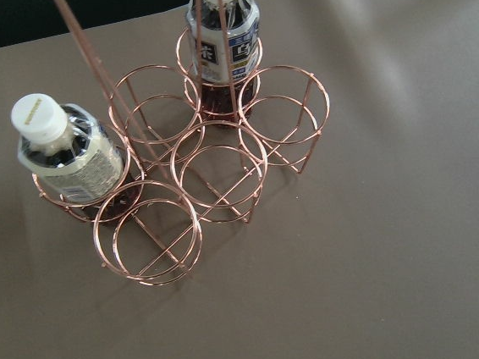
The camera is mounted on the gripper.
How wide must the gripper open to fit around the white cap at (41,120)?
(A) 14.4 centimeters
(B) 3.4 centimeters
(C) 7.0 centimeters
(B) 3.4 centimeters

